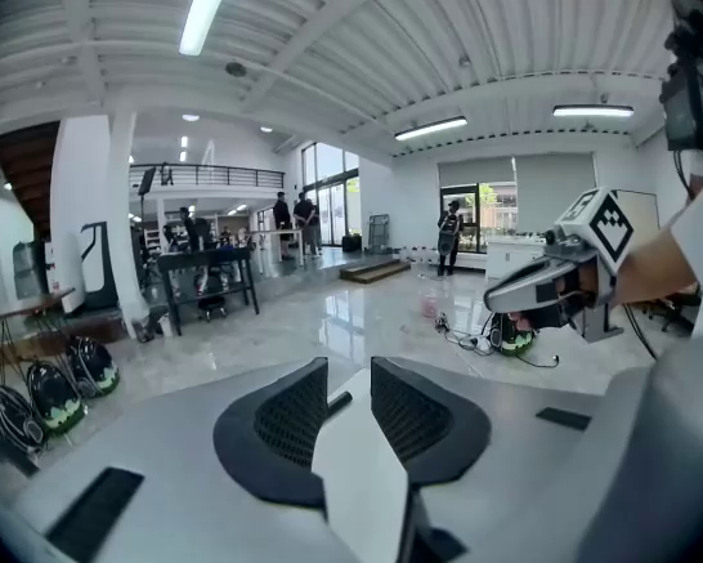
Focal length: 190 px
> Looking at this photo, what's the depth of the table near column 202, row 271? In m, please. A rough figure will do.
2.1 meters
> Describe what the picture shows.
A wide-angle view from a gripper shows a bright, white room with a shiny floor, large windows, several people in the background, and an arm with a handheld device marked with a black-and-white pattern on the right.
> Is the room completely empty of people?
No, it isn't.
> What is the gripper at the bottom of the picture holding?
Nothing that can be seen.
